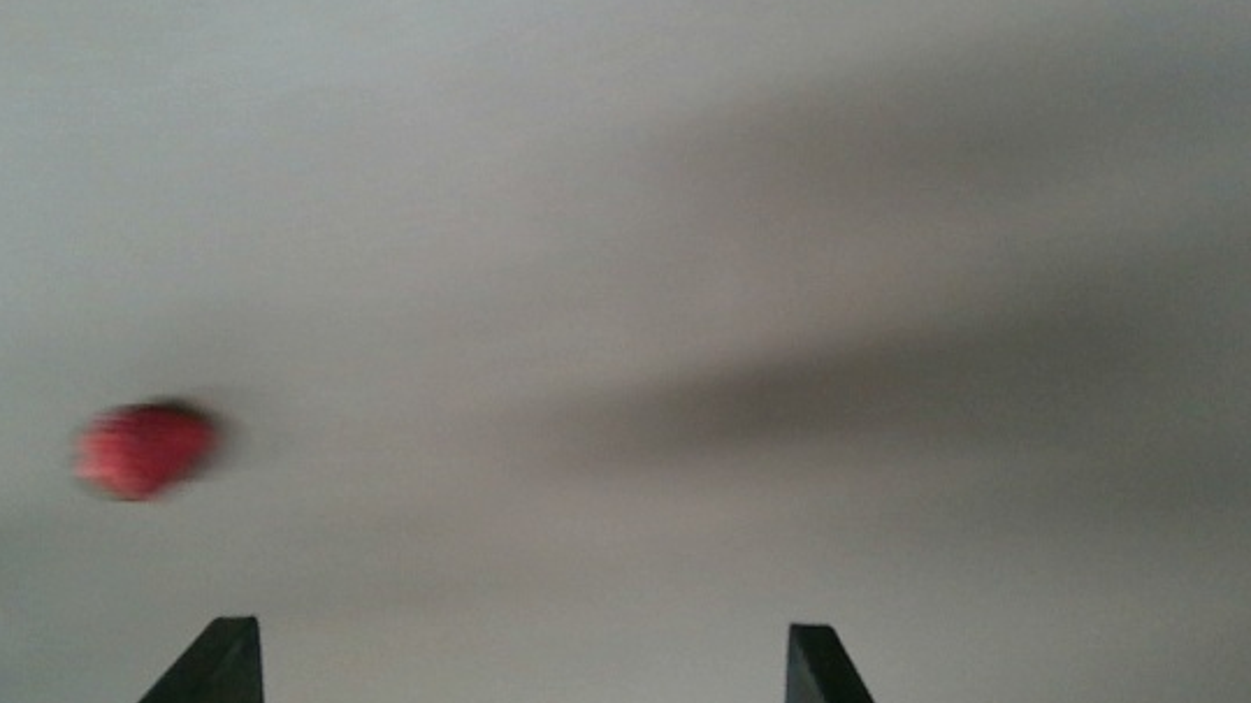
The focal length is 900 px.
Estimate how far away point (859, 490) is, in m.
0.279
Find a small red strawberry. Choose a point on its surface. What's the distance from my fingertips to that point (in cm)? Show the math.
Where the fingertips would meet: pixel (531, 641), depth ≈ 16.4 cm
Small red strawberry: pixel (145, 448), depth ≈ 28.9 cm
Ahead = object depth - fingertip depth = 28.9 - 16.4 = 12.5 cm
Right of the fingertips ≈ -13.4 cm
Down from the fingertips ≈ -1.6 cm
Straight-line distance = √(ahead² + right² + down²) = √(12.5² + (-13.4)² + (-1.6)²) = 18.4 cm
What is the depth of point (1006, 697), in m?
0.295
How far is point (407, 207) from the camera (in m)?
0.270
